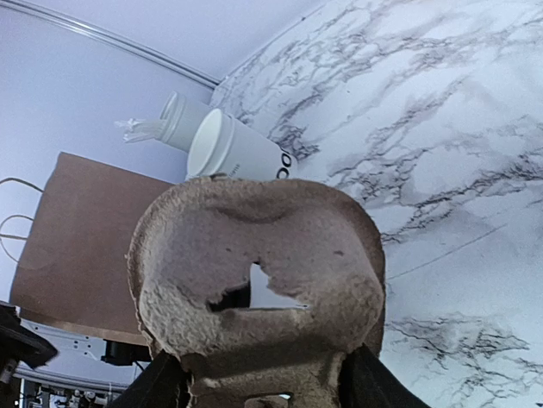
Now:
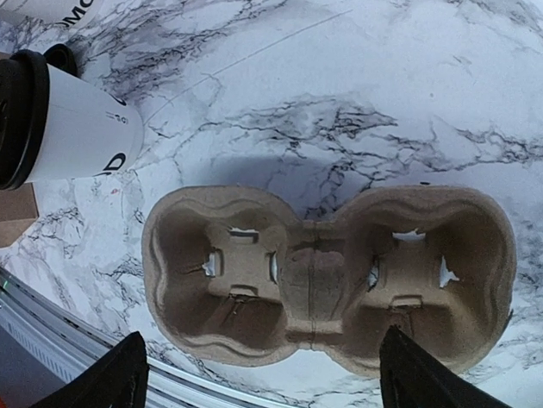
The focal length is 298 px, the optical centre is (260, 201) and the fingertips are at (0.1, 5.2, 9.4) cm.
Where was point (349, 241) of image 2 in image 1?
out of view
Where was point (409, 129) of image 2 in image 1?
[539, 354]
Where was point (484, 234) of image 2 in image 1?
out of view
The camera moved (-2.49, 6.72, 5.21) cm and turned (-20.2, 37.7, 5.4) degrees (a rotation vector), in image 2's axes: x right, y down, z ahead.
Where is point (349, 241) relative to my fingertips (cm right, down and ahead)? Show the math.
In image 1: out of view, so can't triangulate
Depth by eye ≈ 14.4 cm
Right of the camera = (x - centre x) · depth / focal length = (349 - 260) · 14.4 / 298 = 4.3 cm
Down from the camera = (y - centre y) · depth / focal length = (241 - 201) · 14.4 / 298 = 1.9 cm
From the fingertips = (right, down, depth) - fingertips = (4.3, 1.9, 14.4) - (0.1, 5.2, 9.4) = (4.2, -3.3, 5.0) cm
Between the fingers? no
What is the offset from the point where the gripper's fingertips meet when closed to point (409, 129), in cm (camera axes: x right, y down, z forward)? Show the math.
In image 1: (539, 354)
Lens distortion: too large to triangulate
Depth by eye ≈ 16.4 cm
Right of the camera ≈ 9.1 cm
Down from the camera ≈ -4.4 cm
From the fingertips = (right, down, depth) - fingertips = (9.1, -4.4, 16.4) - (0.1, 5.2, 9.4) = (9.0, -9.6, 7.0) cm
Between the fingers? no
